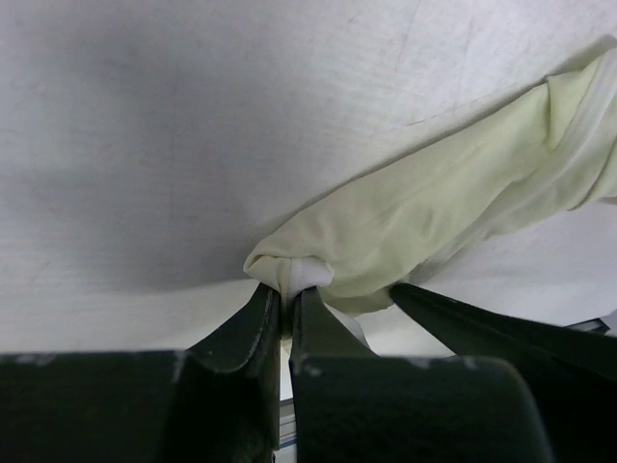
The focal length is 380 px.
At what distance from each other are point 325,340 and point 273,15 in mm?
75

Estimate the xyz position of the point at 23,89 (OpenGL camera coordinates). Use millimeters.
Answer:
(-58, 30, -77)

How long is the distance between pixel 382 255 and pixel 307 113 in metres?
0.07

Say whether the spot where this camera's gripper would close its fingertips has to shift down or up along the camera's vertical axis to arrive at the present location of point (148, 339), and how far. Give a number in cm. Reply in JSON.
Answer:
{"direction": "down", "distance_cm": 2.5}

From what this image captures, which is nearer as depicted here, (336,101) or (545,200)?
(336,101)

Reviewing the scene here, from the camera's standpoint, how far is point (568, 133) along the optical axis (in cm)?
15.0

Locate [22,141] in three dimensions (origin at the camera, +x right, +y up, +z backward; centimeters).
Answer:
(-6.4, 2.1, -8.4)

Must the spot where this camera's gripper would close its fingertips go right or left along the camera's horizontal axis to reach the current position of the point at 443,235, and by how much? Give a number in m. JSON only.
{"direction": "right", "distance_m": 0.065}

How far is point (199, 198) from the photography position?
0.379 feet

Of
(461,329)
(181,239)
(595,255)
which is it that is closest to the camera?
(181,239)

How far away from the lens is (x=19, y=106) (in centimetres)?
7.9

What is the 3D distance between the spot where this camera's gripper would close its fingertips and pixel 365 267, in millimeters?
32

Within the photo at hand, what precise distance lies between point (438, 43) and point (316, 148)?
47 mm

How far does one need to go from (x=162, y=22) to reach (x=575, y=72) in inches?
5.89

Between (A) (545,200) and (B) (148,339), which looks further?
(A) (545,200)

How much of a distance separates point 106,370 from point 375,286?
14.5cm

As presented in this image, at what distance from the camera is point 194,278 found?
0.14 metres

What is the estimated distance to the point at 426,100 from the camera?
12.5 cm

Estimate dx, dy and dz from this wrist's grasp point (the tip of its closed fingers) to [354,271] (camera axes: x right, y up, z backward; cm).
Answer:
(2.5, 0.2, -0.9)

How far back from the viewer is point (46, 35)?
0.07 metres

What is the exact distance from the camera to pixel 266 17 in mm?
87

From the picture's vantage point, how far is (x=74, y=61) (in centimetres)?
7.8

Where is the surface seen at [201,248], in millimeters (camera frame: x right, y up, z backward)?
(-36, -4, -131)

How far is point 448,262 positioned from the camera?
0.22 meters

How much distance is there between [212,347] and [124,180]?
5.3 cm

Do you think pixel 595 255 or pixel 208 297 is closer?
pixel 208 297

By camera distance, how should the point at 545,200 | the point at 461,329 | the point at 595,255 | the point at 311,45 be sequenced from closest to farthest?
the point at 311,45 → the point at 461,329 → the point at 545,200 → the point at 595,255
